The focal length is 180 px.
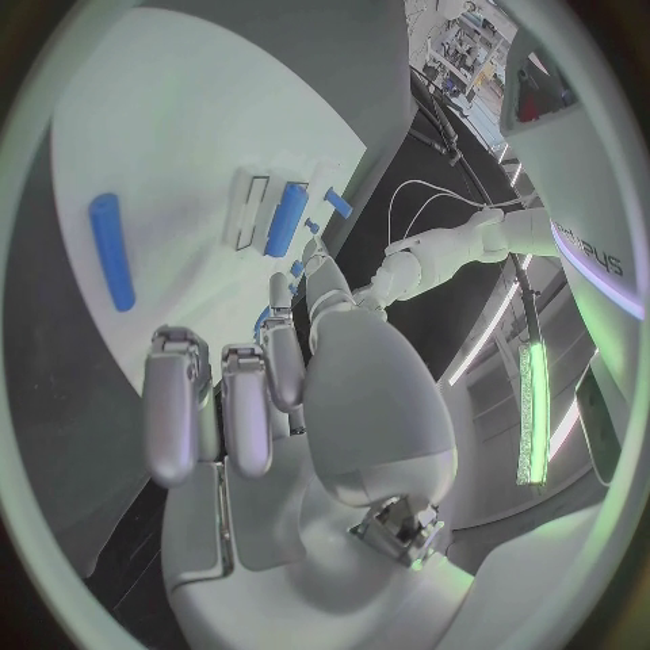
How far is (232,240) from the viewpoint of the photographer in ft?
0.462

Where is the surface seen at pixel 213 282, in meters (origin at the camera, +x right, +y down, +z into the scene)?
(-0.103, -0.034, 0.162)

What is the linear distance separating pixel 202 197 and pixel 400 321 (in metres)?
1.092

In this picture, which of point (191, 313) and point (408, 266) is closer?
point (191, 313)

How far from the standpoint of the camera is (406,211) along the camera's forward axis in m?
0.648

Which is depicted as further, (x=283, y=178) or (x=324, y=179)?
(x=324, y=179)

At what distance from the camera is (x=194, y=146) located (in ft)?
0.222

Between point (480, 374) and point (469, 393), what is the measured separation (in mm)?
306

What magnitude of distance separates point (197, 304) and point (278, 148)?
0.443ft

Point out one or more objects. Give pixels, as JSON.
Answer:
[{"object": "peg", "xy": [111, 251]}]

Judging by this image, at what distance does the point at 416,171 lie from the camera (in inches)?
22.15

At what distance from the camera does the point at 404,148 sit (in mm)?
541

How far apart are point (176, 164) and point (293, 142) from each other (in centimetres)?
10.4

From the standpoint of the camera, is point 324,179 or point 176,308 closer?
point 176,308

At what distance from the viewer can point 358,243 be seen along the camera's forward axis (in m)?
0.778

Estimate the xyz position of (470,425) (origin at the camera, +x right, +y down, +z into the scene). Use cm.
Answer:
(225.0, 118.9, 199.7)

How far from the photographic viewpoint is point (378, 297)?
392 millimetres

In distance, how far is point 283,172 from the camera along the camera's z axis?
0.149 m
